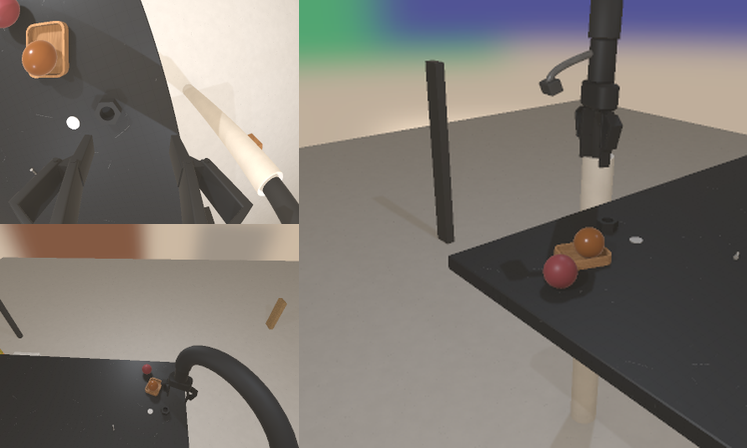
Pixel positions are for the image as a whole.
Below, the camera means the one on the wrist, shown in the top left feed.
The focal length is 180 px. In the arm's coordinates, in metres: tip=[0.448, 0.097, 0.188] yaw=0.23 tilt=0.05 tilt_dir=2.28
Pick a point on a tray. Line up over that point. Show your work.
Tray: pixel (54, 38)
Spot straight below the gripper: (134, 100)
Gap right in the picture ≈ -0.128 m
Gap up in the picture ≈ 0.110 m
Picture right, in the arm's axes = (cos(yaw), sin(yaw)) = (cos(0.23), sin(0.23)) = (0.974, 0.228)
Picture up, in the arm's axes = (-sin(yaw), cos(yaw)) = (-0.228, 0.974)
Move = gap right × picture right + gap up × picture up = -0.128 × (0.974, 0.228) + 0.110 × (-0.228, 0.974) = (-0.150, 0.078) m
Target = tip + move = (0.448, 0.097) + (-0.150, 0.078) = (0.298, 0.175) m
Length of the move = √((-0.150)² + 0.078²) = 0.169 m
Lined up before the move (within 0.02 m)? 0.169 ≥ 0.02, so no
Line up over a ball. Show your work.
Ball: pixel (39, 58)
Spot straight below the gripper: (134, 100)
Gap right in the picture ≈ -0.129 m
Gap up in the picture ≈ 0.082 m
Picture right, in the arm's axes = (cos(yaw), sin(yaw)) = (cos(0.23), sin(0.23)) = (0.974, 0.228)
Picture up, in the arm's axes = (-sin(yaw), cos(yaw)) = (-0.228, 0.974)
Move = gap right × picture right + gap up × picture up = -0.129 × (0.974, 0.228) + 0.082 × (-0.228, 0.974) = (-0.144, 0.050) m
Target = tip + move = (0.448, 0.097) + (-0.144, 0.050) = (0.304, 0.147) m
Length of the move = √((-0.144)² + 0.050²) = 0.152 m
Lined up before the move (within 0.02 m)? 0.152 ≥ 0.02, so no
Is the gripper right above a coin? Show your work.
Coin: pixel (73, 122)
Spot straight below the gripper: (134, 100)
Gap right in the picture ≈ -0.112 m
Gap up in the picture ≈ -0.040 m
Picture right, in the arm's axes = (cos(yaw), sin(yaw)) = (cos(0.23), sin(0.23)) = (0.974, 0.228)
Picture up, in the arm's axes = (-sin(yaw), cos(yaw)) = (-0.228, 0.974)
Move = gap right × picture right + gap up × picture up = -0.112 × (0.974, 0.228) + (-0.040) × (-0.228, 0.974) = (-0.100, -0.064) m
Target = tip + move = (0.448, 0.097) + (-0.100, -0.064) = (0.348, 0.033) m
Length of the move = √((-0.100)² + (-0.064)²) = 0.119 m
Lined up (within 0.02 m)? 0.119 ≥ 0.02, so no
